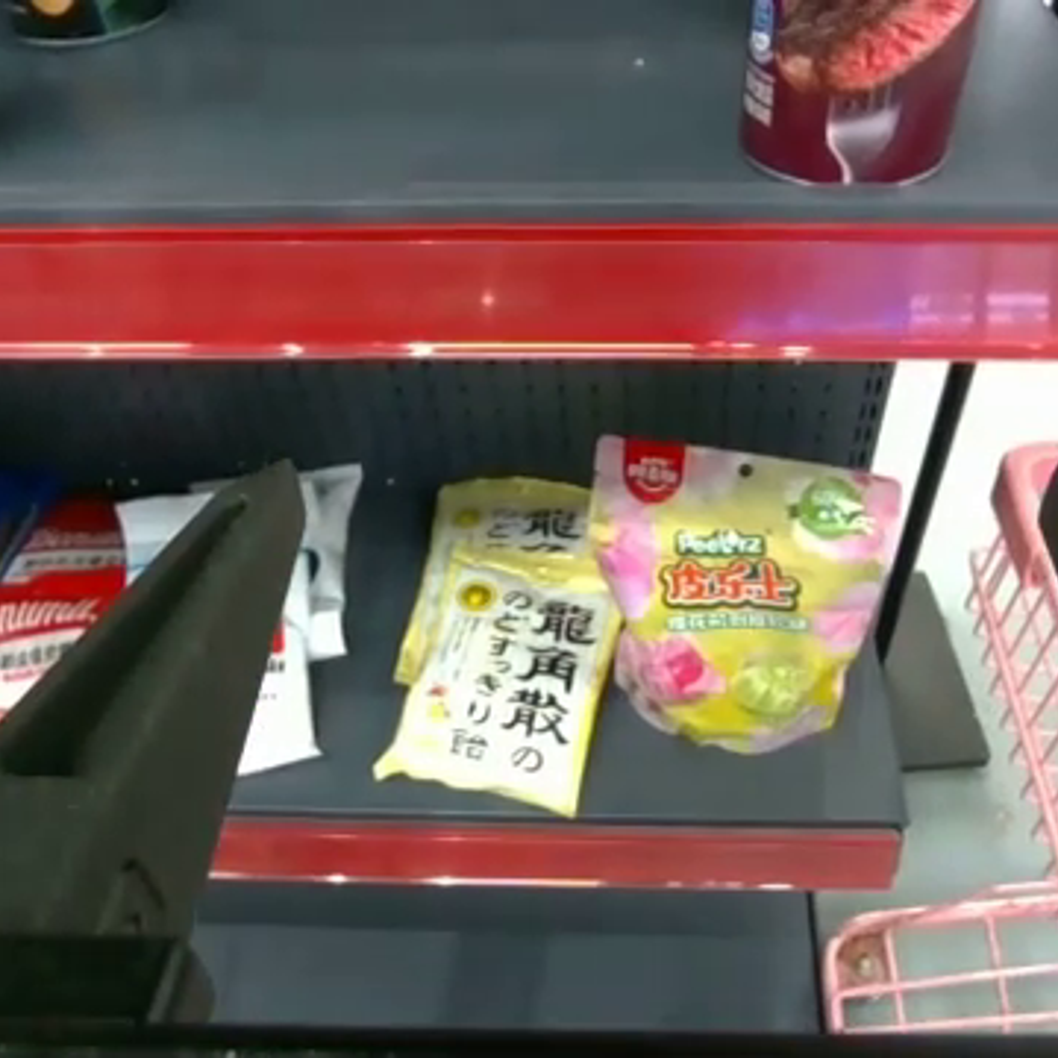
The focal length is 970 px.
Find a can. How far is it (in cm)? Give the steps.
Pixel: (853, 60)
Edge pixels: (745, 92), (959, 92)
Size in the image = 959 - 745 = 214 px
Physical size: about 6.2 cm
Distance = focal length * physical size / size in the image = 970 * 6.2 / 214 = 28.1 cm
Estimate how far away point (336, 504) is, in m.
0.75
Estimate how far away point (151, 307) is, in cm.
30.4
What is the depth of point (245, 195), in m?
0.30
